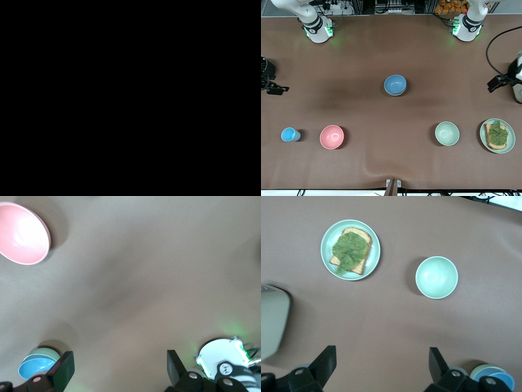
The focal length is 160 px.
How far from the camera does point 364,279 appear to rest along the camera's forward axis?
22.03 inches

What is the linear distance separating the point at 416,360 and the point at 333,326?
0.331 m

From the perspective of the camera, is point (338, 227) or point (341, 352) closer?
point (338, 227)

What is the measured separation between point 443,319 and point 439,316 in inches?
0.71

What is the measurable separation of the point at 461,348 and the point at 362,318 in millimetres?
378

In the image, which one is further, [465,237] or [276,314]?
[465,237]

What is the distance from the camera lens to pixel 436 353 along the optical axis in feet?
0.443

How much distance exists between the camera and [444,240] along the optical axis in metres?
0.546

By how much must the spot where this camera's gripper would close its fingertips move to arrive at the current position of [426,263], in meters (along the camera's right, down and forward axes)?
(0.119, -0.168, 0.354)

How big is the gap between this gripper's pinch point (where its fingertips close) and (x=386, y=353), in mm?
443

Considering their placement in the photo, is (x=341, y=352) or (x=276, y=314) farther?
(x=341, y=352)

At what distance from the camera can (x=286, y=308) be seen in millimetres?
540

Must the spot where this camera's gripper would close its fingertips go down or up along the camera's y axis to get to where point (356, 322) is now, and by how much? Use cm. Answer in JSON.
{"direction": "down", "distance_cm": 3.5}

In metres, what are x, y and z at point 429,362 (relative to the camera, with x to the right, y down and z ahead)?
(0.035, 0.063, 0.149)

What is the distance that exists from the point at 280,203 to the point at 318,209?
0.427ft

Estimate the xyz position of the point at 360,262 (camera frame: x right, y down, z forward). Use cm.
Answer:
(-10.8, -11.1, 53.0)

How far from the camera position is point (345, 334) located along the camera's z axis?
57.7 centimetres

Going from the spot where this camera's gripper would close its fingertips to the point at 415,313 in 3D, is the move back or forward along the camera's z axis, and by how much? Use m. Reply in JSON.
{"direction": "forward", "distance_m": 0.404}

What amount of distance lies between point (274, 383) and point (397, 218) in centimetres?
55.2

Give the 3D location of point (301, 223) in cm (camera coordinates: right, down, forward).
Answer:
(-31.6, -24.9, 54.5)

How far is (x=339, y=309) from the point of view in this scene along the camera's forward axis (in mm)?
569

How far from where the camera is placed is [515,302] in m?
0.562

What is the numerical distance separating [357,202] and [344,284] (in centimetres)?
28.4

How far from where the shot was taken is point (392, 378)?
0.589 metres

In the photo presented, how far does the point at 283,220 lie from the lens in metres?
0.544
